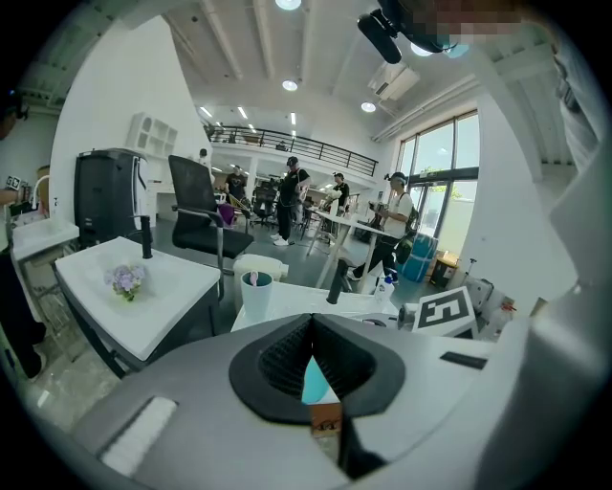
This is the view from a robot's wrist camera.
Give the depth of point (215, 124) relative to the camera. 448.8 centimetres
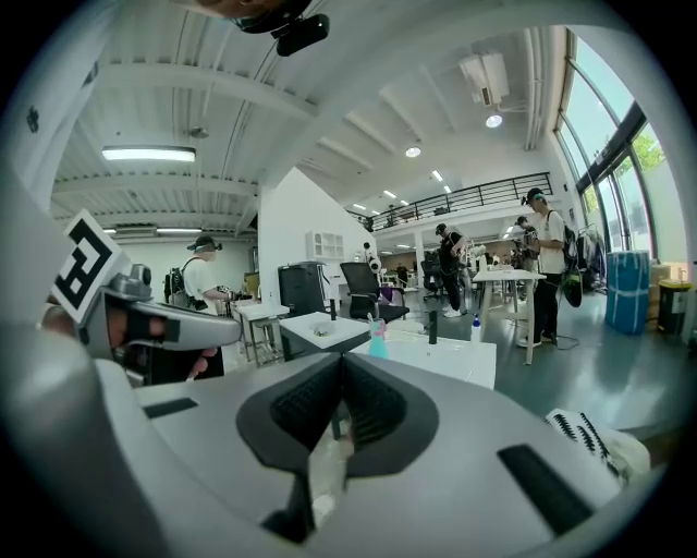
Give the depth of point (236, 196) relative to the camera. 276.6 centimetres
